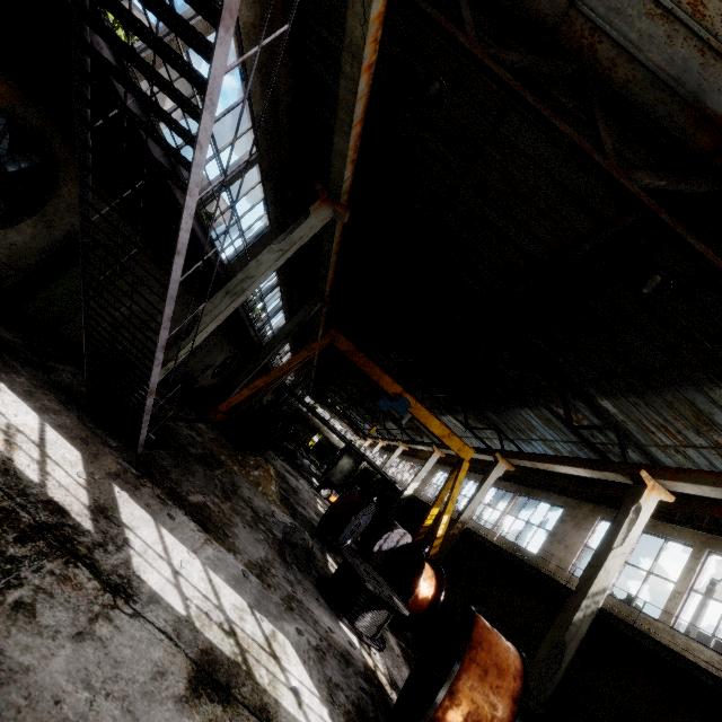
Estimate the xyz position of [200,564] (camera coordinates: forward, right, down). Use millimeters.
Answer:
(5227, -2327, 2948)

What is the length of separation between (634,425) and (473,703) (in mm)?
11098

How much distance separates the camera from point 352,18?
234 inches

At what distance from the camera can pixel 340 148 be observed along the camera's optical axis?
8.60 metres

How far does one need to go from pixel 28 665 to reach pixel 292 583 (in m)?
5.41

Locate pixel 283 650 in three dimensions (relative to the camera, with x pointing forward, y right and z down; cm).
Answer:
(498, -107, 399)

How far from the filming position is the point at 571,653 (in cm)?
907

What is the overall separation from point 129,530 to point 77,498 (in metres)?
0.74

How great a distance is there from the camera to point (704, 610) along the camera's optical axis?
13.9 metres

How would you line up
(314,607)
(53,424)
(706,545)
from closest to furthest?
(53,424), (314,607), (706,545)

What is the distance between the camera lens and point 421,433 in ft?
111

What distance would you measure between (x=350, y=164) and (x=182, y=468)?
27.3 ft

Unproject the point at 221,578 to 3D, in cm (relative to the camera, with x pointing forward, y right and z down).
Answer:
(536, -207, 322)

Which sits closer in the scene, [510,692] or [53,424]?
[510,692]

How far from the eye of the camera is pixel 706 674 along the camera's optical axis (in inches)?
277

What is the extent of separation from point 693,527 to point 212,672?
14.6 metres

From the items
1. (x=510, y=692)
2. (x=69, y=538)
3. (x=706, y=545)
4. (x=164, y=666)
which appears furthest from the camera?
(x=706, y=545)

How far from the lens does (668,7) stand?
15.9 feet

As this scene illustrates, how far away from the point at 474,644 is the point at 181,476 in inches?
242

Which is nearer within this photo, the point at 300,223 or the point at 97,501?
the point at 97,501

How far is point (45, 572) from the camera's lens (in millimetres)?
3186

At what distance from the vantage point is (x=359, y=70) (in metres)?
6.61

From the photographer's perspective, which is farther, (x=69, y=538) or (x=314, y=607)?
(x=314, y=607)
